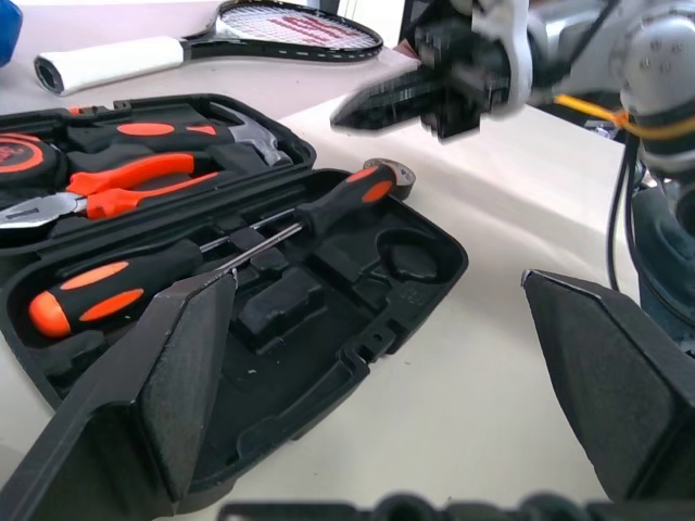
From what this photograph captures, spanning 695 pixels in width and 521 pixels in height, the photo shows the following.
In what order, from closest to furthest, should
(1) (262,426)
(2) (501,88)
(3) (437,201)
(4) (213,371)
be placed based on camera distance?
(4) (213,371) < (1) (262,426) < (2) (501,88) < (3) (437,201)

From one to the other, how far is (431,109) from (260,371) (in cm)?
20.3

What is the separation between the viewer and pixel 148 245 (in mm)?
218

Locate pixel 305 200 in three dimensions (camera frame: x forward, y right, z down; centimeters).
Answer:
(29.1, -2.9, -4.2)

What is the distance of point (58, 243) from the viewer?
0.198m

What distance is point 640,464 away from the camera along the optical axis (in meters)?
0.065

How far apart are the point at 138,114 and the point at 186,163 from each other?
0.256ft

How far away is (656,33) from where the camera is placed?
23.8 centimetres

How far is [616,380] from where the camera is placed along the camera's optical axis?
70mm

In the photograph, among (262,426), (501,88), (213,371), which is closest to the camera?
(213,371)

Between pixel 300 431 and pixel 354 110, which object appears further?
pixel 354 110

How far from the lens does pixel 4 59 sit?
1.173 ft

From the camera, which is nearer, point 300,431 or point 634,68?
point 300,431

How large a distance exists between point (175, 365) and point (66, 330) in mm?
141

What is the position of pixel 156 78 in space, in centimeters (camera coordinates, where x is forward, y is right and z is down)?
(41.6, -18.7, -18.1)

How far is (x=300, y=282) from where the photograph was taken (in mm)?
223

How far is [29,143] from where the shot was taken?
25.1 cm

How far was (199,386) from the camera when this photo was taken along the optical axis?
77 millimetres

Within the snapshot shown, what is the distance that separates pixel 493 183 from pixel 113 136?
325 millimetres

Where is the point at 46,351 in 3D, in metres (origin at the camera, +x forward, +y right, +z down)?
(0.163, -0.116, 0.034)

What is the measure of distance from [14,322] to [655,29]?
351 mm

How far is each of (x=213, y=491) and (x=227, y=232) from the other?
137 millimetres

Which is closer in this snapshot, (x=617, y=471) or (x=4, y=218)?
(x=617, y=471)
